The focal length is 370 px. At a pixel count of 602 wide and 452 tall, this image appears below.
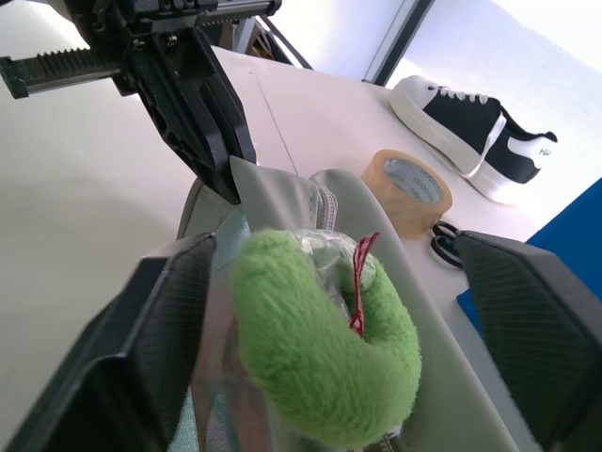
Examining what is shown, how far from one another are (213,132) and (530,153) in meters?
0.527

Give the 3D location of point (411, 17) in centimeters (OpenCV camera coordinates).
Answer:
(29.3, -52.2, 93.5)

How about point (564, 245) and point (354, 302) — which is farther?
point (564, 245)

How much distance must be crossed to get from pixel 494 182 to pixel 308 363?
1.858ft

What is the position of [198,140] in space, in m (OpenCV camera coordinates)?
(-0.038, -0.033, 0.149)

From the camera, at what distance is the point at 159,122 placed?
0.534 feet

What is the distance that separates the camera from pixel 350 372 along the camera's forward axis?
3.01 inches

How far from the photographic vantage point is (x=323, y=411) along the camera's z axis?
73 millimetres

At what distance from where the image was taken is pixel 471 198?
55.9cm

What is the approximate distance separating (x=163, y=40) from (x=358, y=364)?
0.147 m

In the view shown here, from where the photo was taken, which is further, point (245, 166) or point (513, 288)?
point (245, 166)

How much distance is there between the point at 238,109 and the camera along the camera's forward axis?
164mm

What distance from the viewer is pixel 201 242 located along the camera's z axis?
87mm

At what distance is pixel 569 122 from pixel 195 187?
77.3 centimetres

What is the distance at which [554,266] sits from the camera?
2.75 inches

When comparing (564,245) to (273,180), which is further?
(564,245)

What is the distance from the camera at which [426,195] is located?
42.8 centimetres
